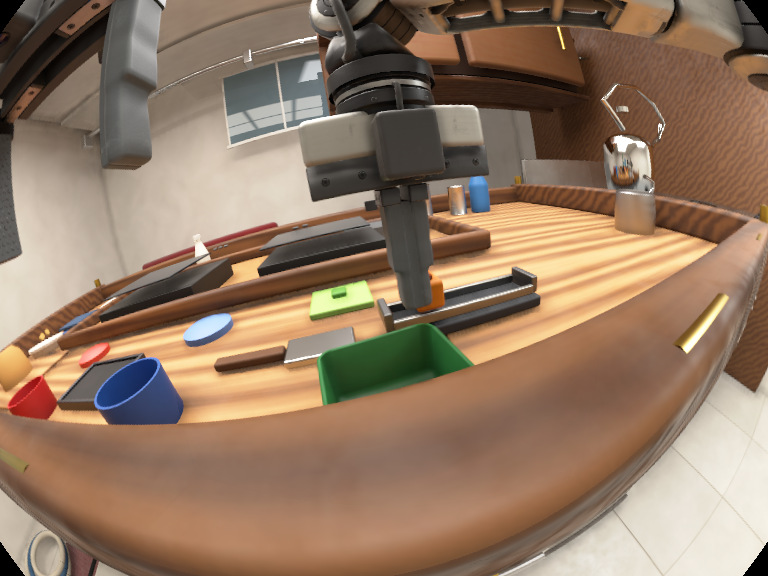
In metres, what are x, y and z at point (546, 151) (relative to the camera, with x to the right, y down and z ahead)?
(1.495, -1.256, 2.033)

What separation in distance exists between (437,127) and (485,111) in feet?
9.70

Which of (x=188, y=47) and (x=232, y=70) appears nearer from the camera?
(x=188, y=47)

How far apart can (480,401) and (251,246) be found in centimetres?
102.7

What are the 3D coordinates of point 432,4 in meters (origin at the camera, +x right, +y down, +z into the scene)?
(0.026, -0.154, 0.092)

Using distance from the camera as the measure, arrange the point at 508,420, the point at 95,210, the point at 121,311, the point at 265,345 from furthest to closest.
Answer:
the point at 95,210
the point at 121,311
the point at 265,345
the point at 508,420

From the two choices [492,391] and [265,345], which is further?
[265,345]

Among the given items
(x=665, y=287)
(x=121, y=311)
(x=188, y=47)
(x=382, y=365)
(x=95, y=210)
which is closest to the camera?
(x=665, y=287)

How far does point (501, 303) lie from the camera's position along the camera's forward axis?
0.25m

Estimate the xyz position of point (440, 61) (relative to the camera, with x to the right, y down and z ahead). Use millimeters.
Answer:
(267, -1070, 985)

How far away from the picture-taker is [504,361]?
0.269ft

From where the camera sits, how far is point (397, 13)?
11.2cm

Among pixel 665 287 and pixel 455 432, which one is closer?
pixel 455 432

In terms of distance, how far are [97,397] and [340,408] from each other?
0.25 metres

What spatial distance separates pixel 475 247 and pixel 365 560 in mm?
461

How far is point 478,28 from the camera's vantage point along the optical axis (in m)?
0.12

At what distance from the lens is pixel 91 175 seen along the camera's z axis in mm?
1514

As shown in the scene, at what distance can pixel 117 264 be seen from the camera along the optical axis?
6.496ft

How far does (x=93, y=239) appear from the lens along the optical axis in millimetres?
1613

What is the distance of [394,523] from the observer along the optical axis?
0.134 ft

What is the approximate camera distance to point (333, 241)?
509 millimetres

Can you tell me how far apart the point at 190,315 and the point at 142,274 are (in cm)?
84.5

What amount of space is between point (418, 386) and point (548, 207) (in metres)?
1.03
